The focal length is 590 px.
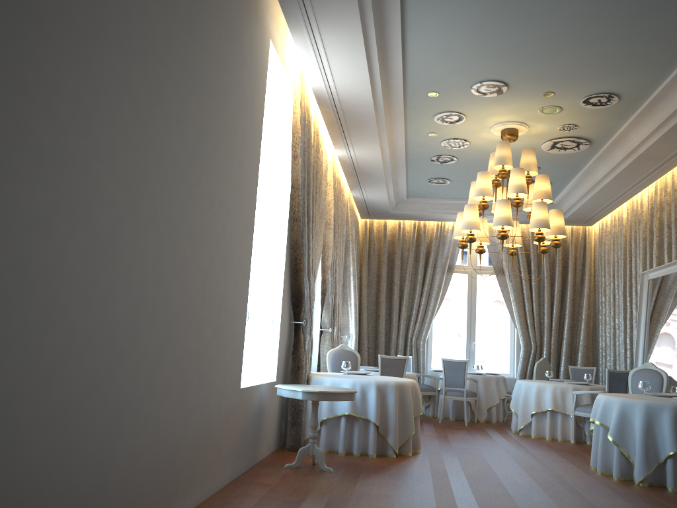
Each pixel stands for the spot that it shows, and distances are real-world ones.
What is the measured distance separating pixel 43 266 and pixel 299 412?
4.71 m

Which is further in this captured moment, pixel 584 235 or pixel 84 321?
pixel 584 235

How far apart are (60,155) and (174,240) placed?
1221 mm

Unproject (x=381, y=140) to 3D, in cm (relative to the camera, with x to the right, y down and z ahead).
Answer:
(60, -161, 832)

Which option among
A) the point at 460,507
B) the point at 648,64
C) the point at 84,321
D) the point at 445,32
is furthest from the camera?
the point at 648,64

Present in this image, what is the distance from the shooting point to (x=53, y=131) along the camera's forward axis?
236 cm

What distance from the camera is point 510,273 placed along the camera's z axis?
12508 mm

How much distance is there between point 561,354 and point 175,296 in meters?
10.4

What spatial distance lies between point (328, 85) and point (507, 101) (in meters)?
2.32

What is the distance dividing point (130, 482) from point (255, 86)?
3419 mm

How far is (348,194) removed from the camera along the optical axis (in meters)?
11.4

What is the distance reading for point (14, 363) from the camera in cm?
219

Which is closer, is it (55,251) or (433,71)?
(55,251)

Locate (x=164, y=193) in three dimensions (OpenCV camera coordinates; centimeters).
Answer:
(-101, -35, 343)

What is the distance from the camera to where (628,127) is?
773cm

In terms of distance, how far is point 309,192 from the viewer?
7.04m

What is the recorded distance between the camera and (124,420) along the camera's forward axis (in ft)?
10.0

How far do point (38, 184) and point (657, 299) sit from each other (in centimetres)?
872

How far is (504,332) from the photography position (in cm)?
1904

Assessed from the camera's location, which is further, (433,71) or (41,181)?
(433,71)

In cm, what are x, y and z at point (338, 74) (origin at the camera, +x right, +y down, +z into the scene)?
(0, -193, 629)

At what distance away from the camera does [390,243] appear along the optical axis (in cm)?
1321

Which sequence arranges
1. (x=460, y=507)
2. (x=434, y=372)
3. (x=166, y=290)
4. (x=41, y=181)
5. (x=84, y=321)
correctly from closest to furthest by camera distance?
(x=41, y=181) → (x=84, y=321) → (x=166, y=290) → (x=460, y=507) → (x=434, y=372)
